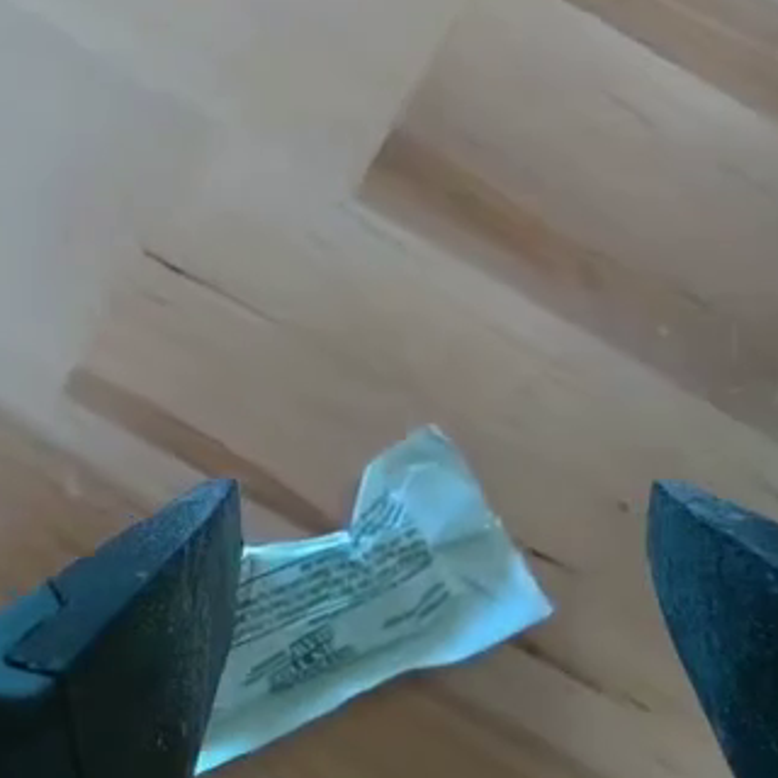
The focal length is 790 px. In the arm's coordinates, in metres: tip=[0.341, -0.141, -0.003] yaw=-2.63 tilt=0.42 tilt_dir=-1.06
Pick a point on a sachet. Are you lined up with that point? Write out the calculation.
Sachet: pixel (363, 589)
Where the gripper would land: (450, 501)
Error right in the image ≈ -0.013 m
Error up in the image ≈ -0.013 m
Image right, in the arm's axes = (cos(yaw), sin(yaw)) = (cos(-2.63), sin(-2.63)) = (-0.872, -0.490)
Image up, in the arm's axes = (-sin(yaw), cos(yaw)) = (0.490, -0.872)
Move = error right × image right + error up × image up = -0.013 × (-0.872, -0.490) + (-0.013) × (0.490, -0.872) = (0.005, 0.018) m
New position = tip + move = (0.341, -0.141) + (0.005, 0.018) = (0.346, -0.123) m
Distance to move = √(0.005² + 0.018²) = 0.019 m
Lined up (within 0.02 m)? 0.019 < 0.02, so yes
